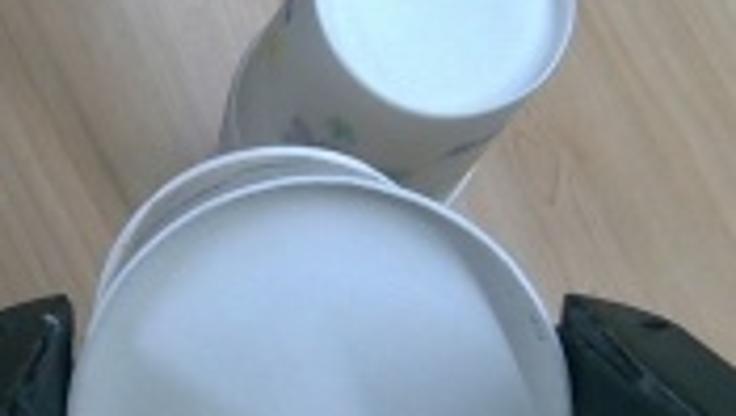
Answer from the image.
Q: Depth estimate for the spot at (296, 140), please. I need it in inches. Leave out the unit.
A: 8.5
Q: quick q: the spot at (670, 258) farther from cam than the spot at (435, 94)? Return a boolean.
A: True
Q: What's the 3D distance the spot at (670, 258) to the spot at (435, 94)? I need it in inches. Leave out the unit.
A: 9.0
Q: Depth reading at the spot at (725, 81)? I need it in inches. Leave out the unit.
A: 16.0
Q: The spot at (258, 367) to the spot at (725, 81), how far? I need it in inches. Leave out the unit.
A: 14.1
